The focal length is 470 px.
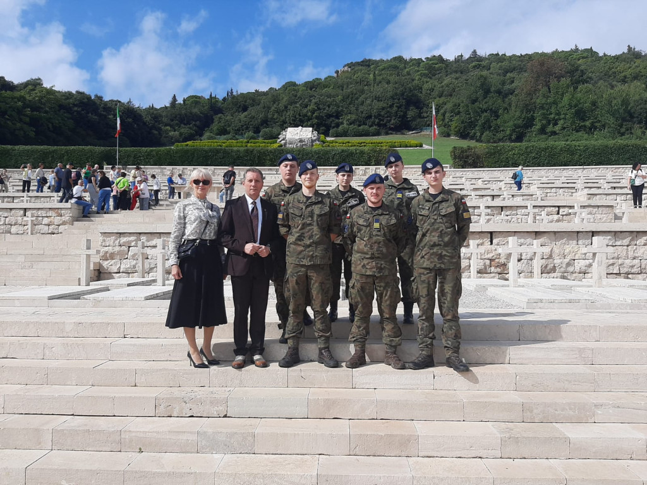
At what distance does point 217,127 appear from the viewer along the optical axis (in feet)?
220

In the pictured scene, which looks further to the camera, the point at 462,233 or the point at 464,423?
the point at 462,233

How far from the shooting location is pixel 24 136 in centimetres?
4209

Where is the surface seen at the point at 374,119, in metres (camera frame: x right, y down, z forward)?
(7.26, -17.54, 67.44)

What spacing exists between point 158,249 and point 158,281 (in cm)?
66

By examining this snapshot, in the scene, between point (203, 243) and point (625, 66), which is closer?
point (203, 243)

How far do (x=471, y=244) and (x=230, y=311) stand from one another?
5.57 m

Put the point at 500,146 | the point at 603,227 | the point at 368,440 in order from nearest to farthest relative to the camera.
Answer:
the point at 368,440
the point at 603,227
the point at 500,146

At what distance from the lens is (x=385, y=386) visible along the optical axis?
417 cm

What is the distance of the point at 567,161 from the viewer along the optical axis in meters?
31.0

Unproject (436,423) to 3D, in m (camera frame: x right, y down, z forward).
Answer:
(0.91, 1.45, 3.78)

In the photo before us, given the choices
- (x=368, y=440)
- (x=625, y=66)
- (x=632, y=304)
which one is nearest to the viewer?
(x=368, y=440)

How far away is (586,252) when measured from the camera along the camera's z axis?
10688 millimetres

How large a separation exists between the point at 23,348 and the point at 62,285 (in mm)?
6665

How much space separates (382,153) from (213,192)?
15.6 meters

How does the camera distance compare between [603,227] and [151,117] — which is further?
[151,117]

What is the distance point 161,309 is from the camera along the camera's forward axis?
6.27m

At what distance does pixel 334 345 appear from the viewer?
461 centimetres

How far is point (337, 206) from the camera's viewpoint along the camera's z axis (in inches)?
182

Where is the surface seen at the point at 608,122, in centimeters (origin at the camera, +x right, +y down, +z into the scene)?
(2573, -1086, 4262)

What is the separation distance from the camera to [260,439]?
3588 mm

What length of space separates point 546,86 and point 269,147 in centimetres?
3807

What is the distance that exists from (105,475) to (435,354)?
2.93 m
